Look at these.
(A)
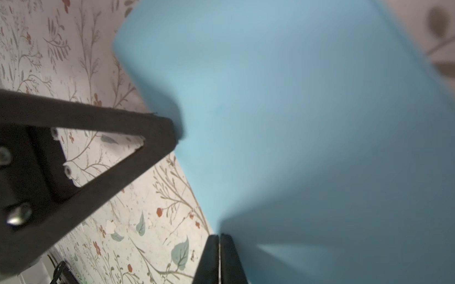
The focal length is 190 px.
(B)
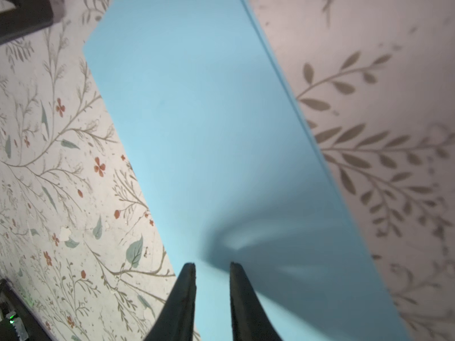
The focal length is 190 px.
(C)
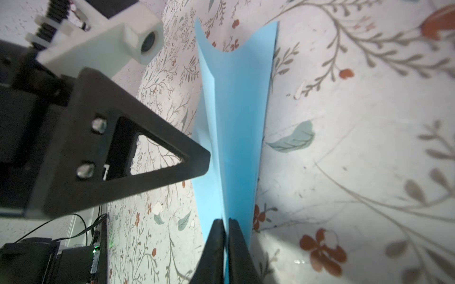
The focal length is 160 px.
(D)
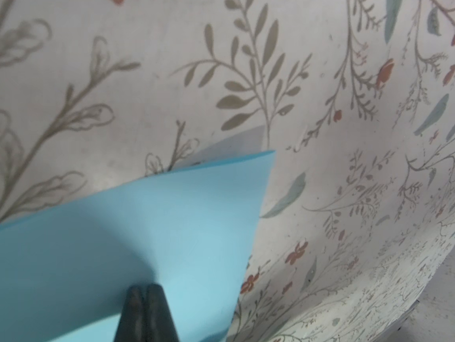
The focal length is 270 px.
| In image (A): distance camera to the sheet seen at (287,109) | 66 mm |
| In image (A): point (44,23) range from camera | 173 mm |
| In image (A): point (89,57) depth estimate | 137 mm |
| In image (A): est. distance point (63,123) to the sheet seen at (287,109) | 85 mm |
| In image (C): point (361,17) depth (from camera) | 78 mm |
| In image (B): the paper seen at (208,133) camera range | 94 mm |
